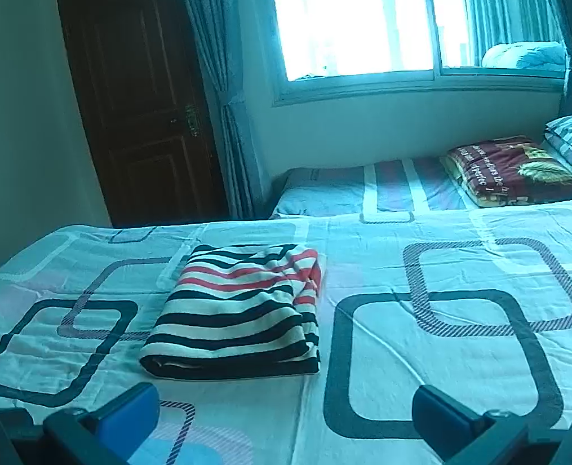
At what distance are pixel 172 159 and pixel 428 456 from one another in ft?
7.489

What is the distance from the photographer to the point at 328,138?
2.181 m

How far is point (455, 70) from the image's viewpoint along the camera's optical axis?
2.000 meters

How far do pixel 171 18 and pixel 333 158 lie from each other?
3.927ft

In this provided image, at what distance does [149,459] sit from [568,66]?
2.415m

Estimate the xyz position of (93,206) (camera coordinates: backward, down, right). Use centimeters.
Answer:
(-248.1, -19.7, -122.2)

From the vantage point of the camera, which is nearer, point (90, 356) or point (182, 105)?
point (90, 356)

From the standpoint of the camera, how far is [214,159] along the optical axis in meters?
2.328

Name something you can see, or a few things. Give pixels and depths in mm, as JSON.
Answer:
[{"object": "folded blanket", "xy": [512, 169], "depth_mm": 1476}]

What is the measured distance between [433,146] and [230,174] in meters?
1.080

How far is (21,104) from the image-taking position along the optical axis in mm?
1899

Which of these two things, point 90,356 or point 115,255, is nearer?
point 90,356

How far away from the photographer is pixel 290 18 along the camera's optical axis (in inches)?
83.92

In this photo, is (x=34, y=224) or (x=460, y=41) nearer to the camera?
(x=34, y=224)

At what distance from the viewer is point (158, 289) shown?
0.685 meters

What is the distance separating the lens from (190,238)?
0.862 m

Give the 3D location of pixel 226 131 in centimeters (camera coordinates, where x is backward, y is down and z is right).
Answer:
(-213.4, -53.2, -30.8)

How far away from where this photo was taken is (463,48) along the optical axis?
2.885 metres
